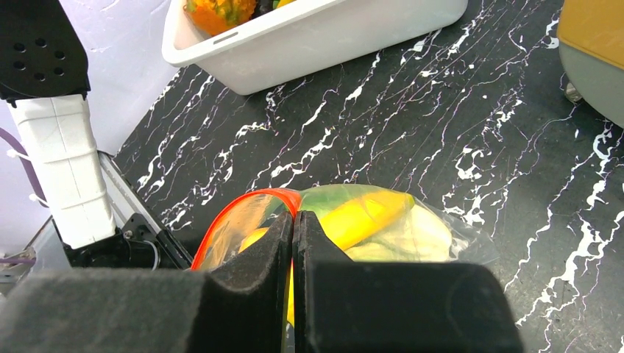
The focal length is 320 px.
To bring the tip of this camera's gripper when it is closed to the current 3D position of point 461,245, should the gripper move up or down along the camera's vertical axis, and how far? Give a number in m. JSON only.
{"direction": "down", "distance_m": 0.055}

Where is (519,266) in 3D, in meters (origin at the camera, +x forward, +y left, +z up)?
(0.321, -0.210, -0.088)

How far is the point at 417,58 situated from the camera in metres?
0.444

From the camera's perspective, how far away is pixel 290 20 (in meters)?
0.362

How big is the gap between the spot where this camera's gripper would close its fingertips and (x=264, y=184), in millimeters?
334

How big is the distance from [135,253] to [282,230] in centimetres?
43.0

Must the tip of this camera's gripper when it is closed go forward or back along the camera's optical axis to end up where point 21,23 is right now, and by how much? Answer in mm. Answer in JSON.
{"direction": "forward", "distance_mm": 84}

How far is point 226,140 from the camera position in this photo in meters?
0.537

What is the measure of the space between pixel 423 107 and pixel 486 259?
20.1cm

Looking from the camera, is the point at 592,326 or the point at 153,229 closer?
the point at 592,326

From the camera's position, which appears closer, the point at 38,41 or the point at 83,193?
the point at 38,41

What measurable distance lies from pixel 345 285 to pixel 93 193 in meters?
0.412

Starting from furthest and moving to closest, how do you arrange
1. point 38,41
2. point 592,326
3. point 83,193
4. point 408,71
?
1. point 408,71
2. point 83,193
3. point 592,326
4. point 38,41

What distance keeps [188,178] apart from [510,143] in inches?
18.71

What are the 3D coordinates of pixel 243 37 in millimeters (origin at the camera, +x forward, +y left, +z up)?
(379, 82, 170)

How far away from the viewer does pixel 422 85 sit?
427 mm

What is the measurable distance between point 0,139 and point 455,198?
72.3 centimetres

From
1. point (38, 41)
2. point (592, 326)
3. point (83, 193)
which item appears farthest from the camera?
point (83, 193)

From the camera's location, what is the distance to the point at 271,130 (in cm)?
50.5

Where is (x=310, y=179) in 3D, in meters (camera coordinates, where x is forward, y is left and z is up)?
(0.448, 0.002, 0.000)

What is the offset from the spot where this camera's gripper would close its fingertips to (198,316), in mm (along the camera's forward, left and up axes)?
(-110, 6, 0)

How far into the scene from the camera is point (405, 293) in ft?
0.106

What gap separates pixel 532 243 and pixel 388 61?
11.64 inches

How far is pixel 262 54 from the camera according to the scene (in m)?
0.434

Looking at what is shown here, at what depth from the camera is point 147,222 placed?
0.543 meters

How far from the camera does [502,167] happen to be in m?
0.357

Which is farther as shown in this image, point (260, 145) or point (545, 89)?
point (260, 145)
